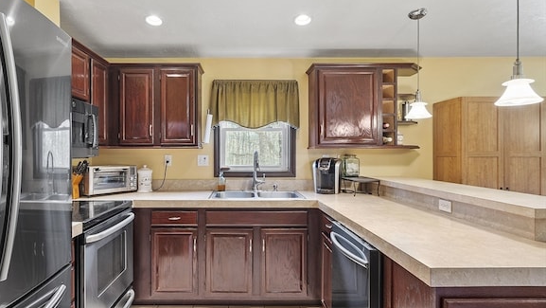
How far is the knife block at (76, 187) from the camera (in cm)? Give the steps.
Edge pixels: (77, 173), (77, 199)
Real size ≈ 21.7 cm
Size in the image = 199 - 173 = 26 px
Focal length ≈ 300 px
Depth = focal length * real size / size in the image = 300 * 21.7 / 26 = 250.4 cm
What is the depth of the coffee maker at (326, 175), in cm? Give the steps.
Edge pixels: (326, 157), (326, 193)
Real size ≈ 35.0 cm
Size in the image = 193 - 157 = 36 px
Depth = focal length * real size / size in the image = 300 * 35.0 / 36 = 291.7 cm
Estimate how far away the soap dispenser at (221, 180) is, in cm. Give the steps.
Edge pixels: (221, 171), (221, 191)
Real size ≈ 20.8 cm
Size in the image = 191 - 171 = 20 px
Depth = focal length * real size / size in the image = 300 * 20.8 / 20 = 312.0 cm
